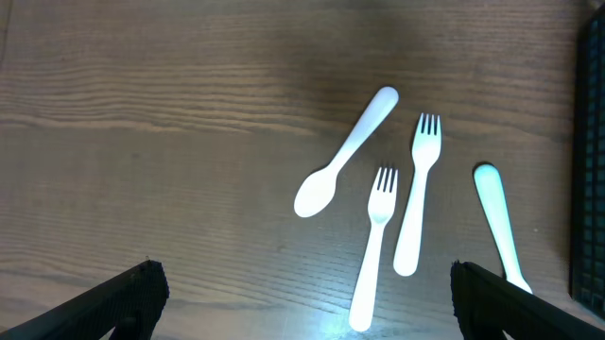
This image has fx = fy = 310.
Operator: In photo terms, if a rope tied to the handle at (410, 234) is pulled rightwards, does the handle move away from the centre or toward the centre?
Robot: away from the centre
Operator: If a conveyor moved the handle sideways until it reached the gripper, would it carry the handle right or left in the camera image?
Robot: left
